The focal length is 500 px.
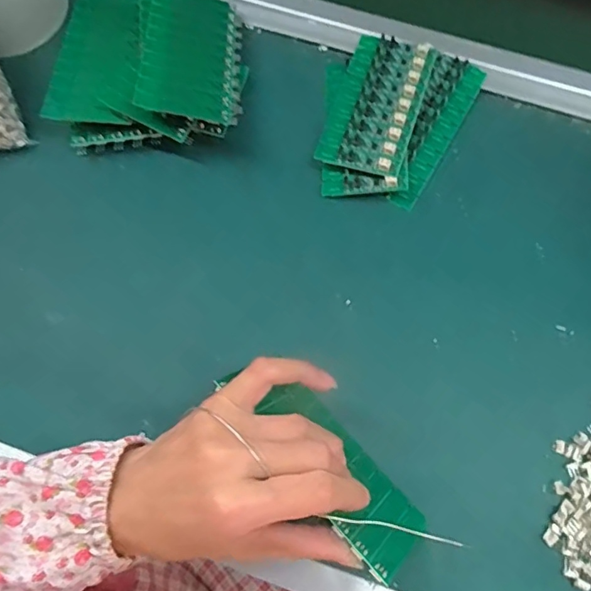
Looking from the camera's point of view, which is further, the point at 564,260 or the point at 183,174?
the point at 183,174

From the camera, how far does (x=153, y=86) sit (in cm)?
35.2

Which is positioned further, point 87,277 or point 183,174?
point 87,277

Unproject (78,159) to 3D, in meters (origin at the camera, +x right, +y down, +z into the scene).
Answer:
(-0.162, -0.102, 0.401)

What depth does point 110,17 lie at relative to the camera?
1.354 ft

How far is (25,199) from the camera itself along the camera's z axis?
0.43m

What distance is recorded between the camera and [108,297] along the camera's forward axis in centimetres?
49.7

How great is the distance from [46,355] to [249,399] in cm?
33.2

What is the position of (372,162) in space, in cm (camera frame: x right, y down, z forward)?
(5.6, -9.5, 36.1)

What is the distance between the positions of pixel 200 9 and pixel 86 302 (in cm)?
27.6

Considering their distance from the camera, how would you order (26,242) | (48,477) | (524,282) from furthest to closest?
(26,242)
(524,282)
(48,477)

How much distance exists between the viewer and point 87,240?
0.46 meters

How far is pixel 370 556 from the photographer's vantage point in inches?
9.85

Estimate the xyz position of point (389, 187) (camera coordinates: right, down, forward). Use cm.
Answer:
(6.9, -7.7, 36.0)

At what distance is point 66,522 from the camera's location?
24.6 cm

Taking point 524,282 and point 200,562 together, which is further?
point 200,562

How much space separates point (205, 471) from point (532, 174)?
31.8cm

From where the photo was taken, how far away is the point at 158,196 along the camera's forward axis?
43.6cm

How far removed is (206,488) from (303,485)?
4.2 cm

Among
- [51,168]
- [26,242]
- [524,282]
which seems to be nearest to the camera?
[524,282]

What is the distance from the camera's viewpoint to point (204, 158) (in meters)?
0.41

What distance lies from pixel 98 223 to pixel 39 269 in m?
0.07

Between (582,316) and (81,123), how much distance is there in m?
0.39
